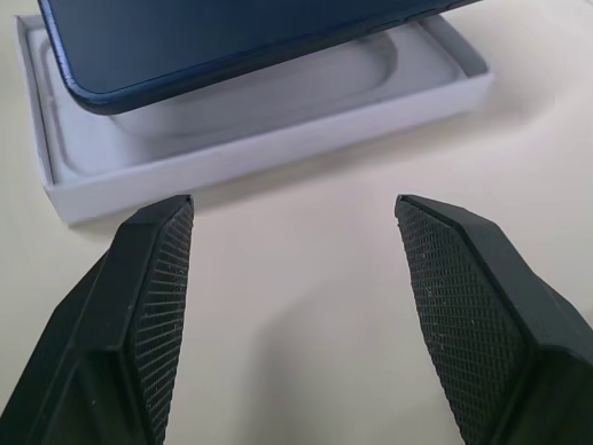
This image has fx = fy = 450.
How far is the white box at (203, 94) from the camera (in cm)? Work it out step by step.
Actual size: about 19.6 cm
Endpoints: (32, 123), (472, 49)
Apparent size = sqrt((472 - 32)^2 + (123 - 49)^2) = 446 px
Depth = focal length * actual size / apparent size = 450 * 19.6 / 446 = 19.8 cm
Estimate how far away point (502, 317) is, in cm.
6.1
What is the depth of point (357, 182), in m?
0.184
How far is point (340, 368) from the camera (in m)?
0.135
